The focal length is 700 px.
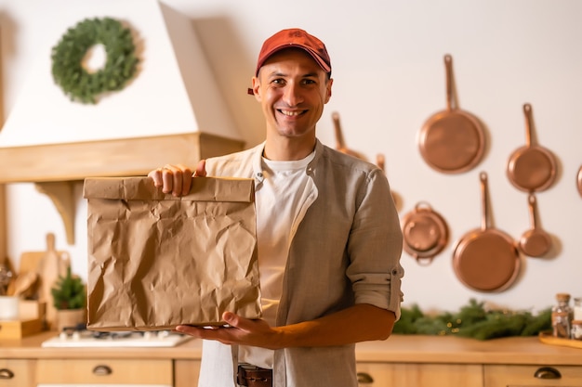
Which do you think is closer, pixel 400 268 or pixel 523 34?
pixel 400 268

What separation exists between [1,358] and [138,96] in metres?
1.10

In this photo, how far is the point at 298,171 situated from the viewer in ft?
4.78

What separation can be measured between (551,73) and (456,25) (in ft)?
1.34

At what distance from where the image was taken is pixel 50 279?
3.09 metres

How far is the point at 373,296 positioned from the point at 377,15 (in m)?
1.73

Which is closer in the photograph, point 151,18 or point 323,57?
point 323,57

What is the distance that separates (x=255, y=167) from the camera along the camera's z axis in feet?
4.82

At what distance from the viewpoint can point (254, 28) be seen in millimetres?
2947

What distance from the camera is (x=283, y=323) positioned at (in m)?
1.39

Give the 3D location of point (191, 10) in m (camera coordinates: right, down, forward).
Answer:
(-0.43, -0.79, 3.02)

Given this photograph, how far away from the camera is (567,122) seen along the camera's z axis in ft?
8.79

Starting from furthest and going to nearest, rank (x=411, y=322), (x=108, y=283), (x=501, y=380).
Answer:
1. (x=411, y=322)
2. (x=501, y=380)
3. (x=108, y=283)

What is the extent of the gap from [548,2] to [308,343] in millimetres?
1939

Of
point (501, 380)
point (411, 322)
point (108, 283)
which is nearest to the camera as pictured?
point (108, 283)

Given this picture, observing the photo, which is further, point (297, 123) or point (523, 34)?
point (523, 34)

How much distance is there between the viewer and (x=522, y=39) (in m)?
2.71

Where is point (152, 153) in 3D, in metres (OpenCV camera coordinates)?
(-0.52, -0.15, 2.61)

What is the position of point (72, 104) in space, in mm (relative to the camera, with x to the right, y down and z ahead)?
(-859, -352, 2766)

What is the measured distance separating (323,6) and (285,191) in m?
1.64

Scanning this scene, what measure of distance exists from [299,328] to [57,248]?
2.08 m

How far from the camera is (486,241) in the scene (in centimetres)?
271

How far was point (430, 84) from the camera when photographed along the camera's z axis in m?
2.78
